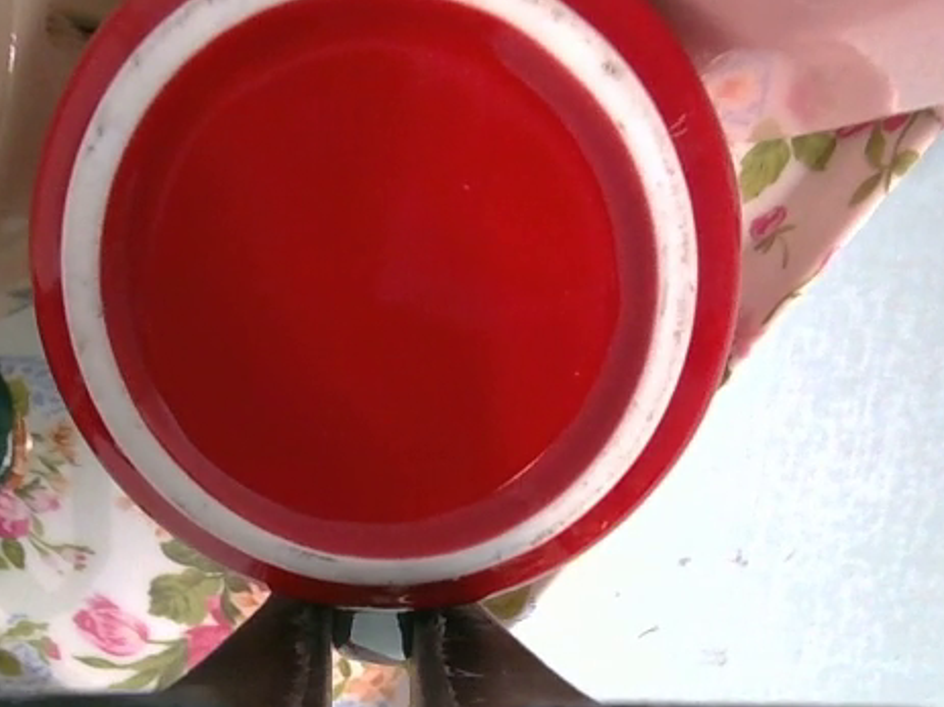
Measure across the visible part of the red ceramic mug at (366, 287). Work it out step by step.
Actual size ≈ 8.5 cm
Edges: (35, 287), (737, 287)
Size in pixels = 737 - 35 = 702 px
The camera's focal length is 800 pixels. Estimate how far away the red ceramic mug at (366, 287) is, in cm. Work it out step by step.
Depth = focal length · actual size / size in pixels = 800 · 8.5 / 702 = 9.7 cm
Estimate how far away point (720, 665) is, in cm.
19.8
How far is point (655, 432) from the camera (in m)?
0.099
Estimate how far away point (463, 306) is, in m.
0.100
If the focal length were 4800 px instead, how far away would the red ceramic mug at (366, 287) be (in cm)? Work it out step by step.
Depth = focal length · actual size / size in pixels = 4800 · 8.5 / 702 = 58.1 cm
